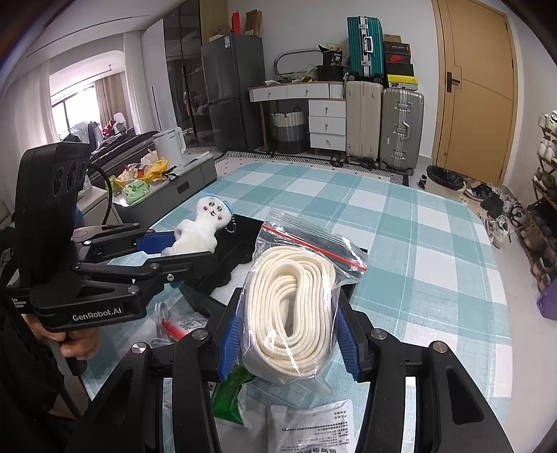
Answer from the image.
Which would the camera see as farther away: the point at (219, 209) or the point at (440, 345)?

the point at (219, 209)

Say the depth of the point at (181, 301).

about 10.1 inches

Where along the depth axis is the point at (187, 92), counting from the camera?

about 81.0 inches

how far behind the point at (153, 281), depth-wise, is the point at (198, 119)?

about 88.9 inches

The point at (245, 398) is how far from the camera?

about 6.5 inches

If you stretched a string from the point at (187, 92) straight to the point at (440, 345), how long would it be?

about 124.0 inches

